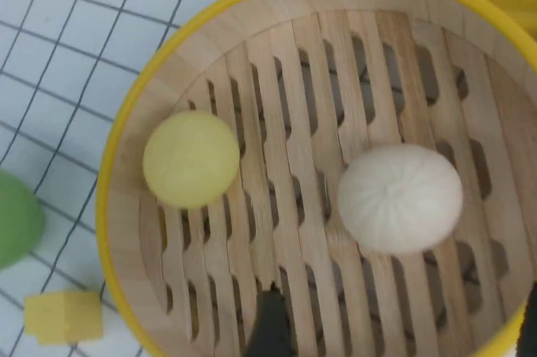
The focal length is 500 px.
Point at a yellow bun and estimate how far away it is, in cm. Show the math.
Position in the image: (191, 156)
Opposite edges: (168, 204), (213, 115)
Size in the image = √((213 - 168)² + (204 - 115)²) = 100 px
True size ≈ 5.3 cm
Distance from the camera = focal length · true size / size in the image = 500 · 5.3 / 100 = 26.5 cm
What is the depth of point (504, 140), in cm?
22.5
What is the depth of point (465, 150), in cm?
23.5
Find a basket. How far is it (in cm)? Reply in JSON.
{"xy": [304, 67], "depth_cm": 27.7}
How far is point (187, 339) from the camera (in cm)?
28.3
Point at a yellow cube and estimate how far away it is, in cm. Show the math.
Position in the image: (62, 313)
Opposite edges: (24, 319), (101, 316)
Size in the image = √((101 - 24)² + (319 - 316)²) = 77 px
True size ≈ 4.9 cm
Distance from the camera = focal length · true size / size in the image = 500 · 4.9 / 77 = 31.8 cm
